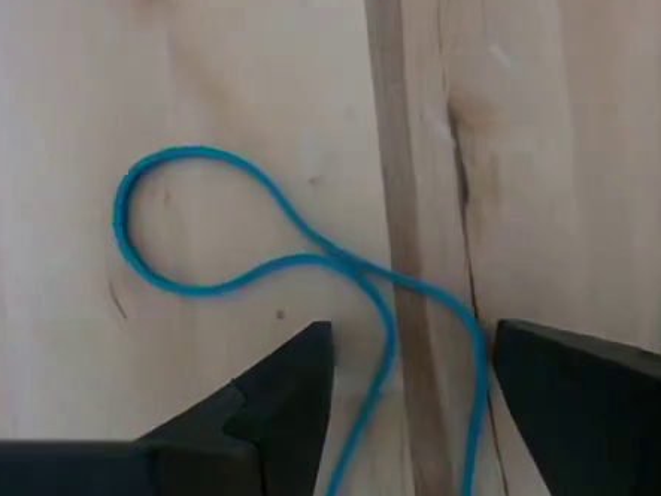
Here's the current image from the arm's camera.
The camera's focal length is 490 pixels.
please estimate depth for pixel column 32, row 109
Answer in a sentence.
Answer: The picture puts pixel column 32, row 109 at a depth of 11.0 centimeters.
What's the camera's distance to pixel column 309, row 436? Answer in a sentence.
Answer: Pixel column 309, row 436 is at a depth of 8.5 centimeters.
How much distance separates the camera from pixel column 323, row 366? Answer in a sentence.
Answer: Relative to the camera, pixel column 323, row 366 sits at a depth of 9.2 centimeters.
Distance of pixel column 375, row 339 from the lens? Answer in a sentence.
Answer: The estimated depth of pixel column 375, row 339 from the camera is 10.3 centimeters.
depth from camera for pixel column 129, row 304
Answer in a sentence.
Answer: From the viewpoint of this photo, pixel column 129, row 304 is 10.8 centimeters away.
